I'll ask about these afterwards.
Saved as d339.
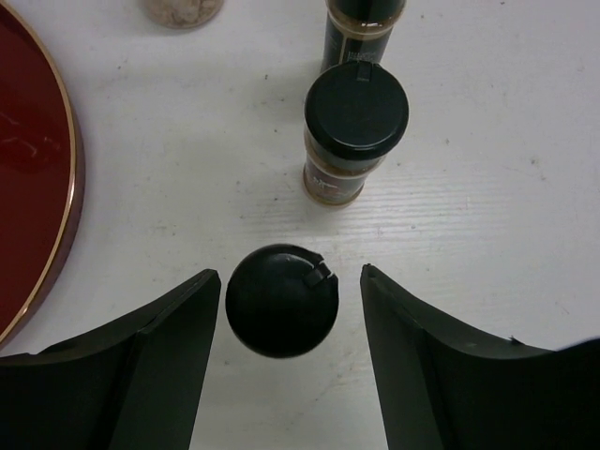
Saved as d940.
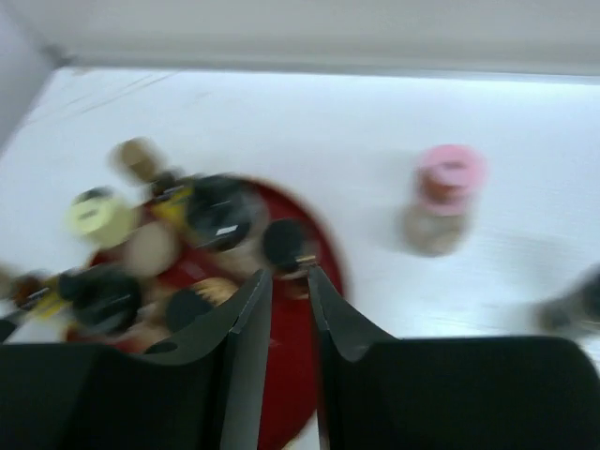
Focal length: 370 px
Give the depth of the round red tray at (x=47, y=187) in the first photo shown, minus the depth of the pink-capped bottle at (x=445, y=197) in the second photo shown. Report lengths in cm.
-3.6 cm
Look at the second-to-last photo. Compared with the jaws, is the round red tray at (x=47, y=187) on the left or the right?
left
